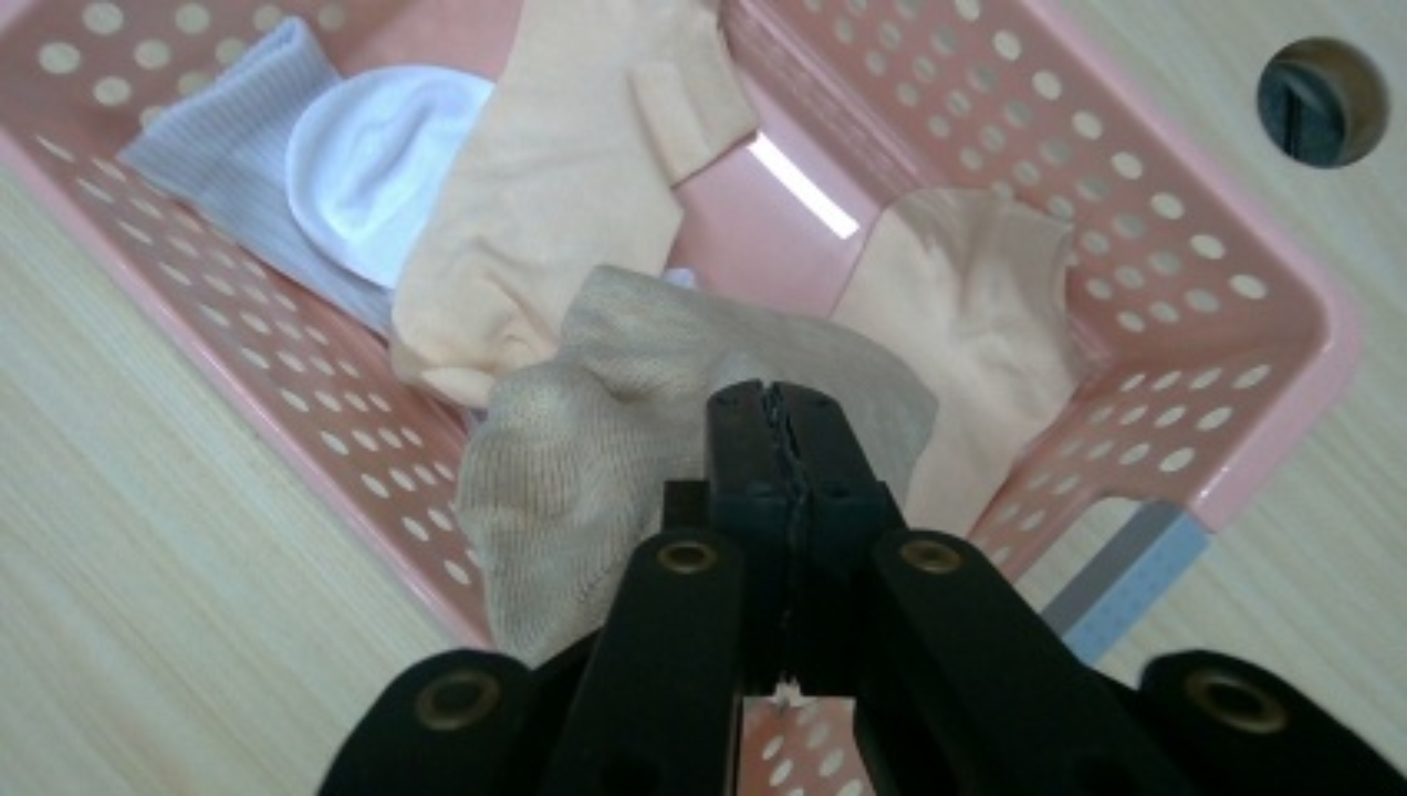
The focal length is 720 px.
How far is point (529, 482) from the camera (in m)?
0.124
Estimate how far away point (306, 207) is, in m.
0.235
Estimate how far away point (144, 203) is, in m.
0.202
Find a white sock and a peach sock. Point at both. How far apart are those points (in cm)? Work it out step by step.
White sock: at (379, 157), depth ≈ 24.1 cm
Peach sock: at (569, 184), depth ≈ 23.7 cm
Gap across the image ≈ 6.5 cm
Depth gap = 24.1 − 23.7 = 0.4 cm
Distance = √(gap across the image² + depth gap²) = √(6.5² + 0.4²) = 6.5 cm
